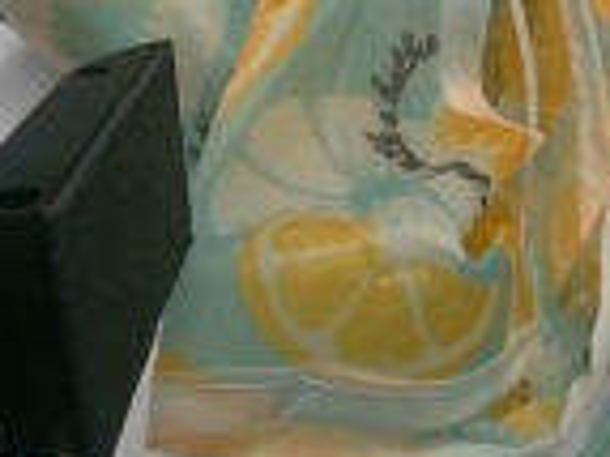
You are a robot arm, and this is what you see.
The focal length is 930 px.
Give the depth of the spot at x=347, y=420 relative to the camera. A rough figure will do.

roughly 12 centimeters

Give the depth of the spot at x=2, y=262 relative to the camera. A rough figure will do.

roughly 8 centimeters

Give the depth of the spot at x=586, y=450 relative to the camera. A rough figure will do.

roughly 12 centimeters

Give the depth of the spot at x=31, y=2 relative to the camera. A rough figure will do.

roughly 16 centimeters

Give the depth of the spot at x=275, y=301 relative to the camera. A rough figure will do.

roughly 12 centimeters

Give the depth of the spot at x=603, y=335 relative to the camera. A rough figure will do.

roughly 12 centimeters

